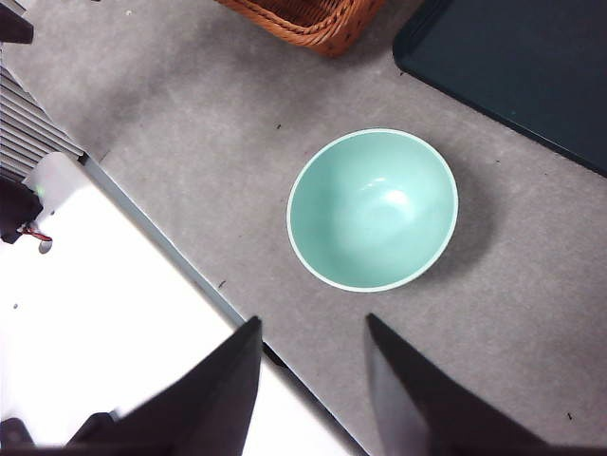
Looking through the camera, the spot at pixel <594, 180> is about 30.3 centimeters away.
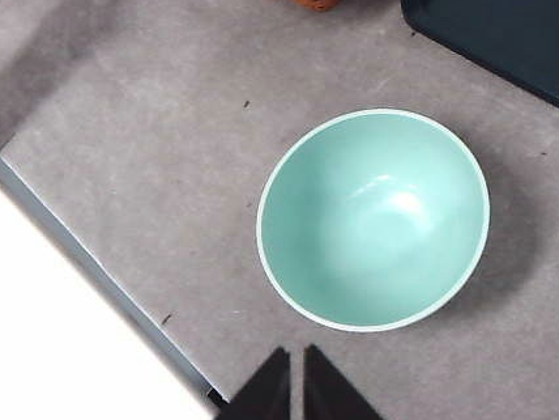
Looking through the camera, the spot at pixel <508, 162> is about 33.8 centimeters away.
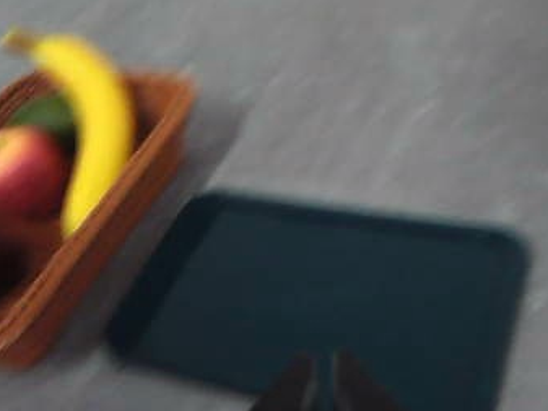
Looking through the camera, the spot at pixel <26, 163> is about 57.9 centimeters away.
